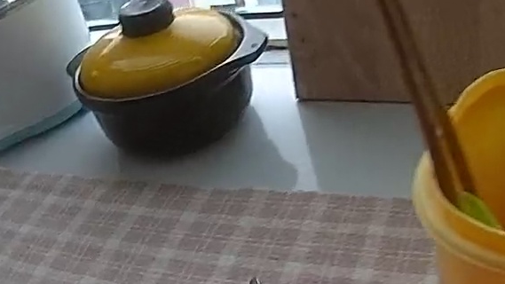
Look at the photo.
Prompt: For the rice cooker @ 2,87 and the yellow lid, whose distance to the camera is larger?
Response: rice cooker

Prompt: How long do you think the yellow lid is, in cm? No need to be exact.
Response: 14

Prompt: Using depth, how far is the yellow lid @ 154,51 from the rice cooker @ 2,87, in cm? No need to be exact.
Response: 19

